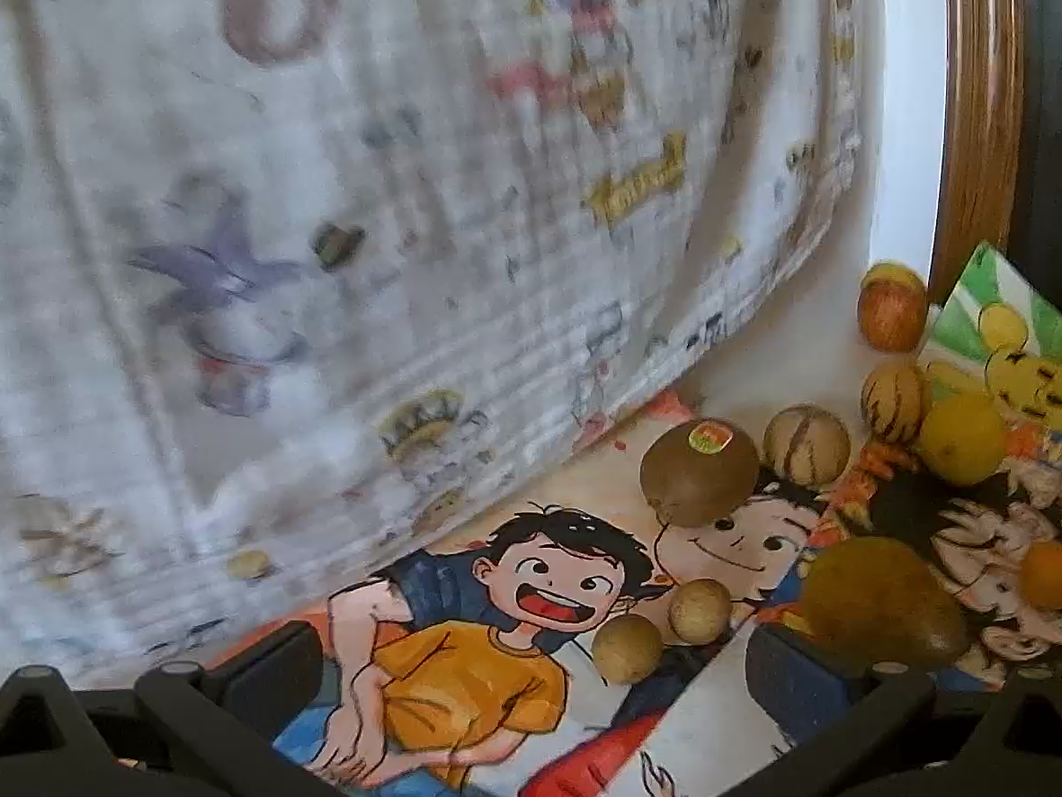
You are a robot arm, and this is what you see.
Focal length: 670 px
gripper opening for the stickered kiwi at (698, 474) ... 0.06 m
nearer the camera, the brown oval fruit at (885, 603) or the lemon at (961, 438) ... the brown oval fruit
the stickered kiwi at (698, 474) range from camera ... 0.31 m
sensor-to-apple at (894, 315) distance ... 0.49 m
